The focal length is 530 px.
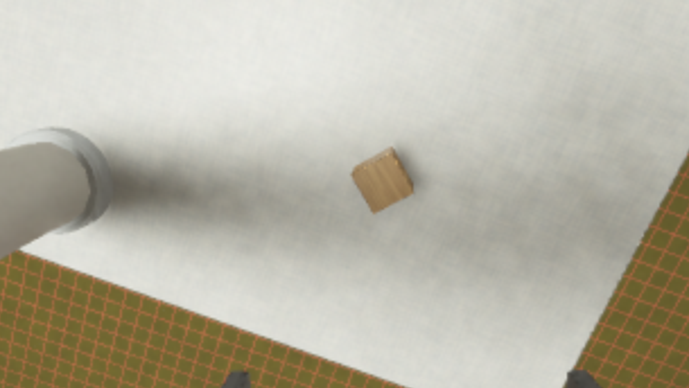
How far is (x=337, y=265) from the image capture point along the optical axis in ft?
1.506

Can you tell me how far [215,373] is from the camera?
4.085 feet

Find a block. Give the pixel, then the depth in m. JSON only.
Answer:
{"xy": [382, 179], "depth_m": 0.400}

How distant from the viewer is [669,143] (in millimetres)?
405

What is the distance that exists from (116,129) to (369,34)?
22.5 cm

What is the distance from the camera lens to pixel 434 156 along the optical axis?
1.403 feet

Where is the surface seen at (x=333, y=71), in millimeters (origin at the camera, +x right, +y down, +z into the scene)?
(-8, -98, 420)

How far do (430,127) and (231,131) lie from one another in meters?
0.163

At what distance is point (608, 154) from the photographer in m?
0.412

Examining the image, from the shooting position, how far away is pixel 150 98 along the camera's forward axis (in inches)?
17.36

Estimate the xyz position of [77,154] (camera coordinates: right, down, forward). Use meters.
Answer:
(-0.215, -0.033, 0.438)

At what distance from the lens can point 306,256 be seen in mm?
460

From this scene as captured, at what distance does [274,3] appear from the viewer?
0.412 meters
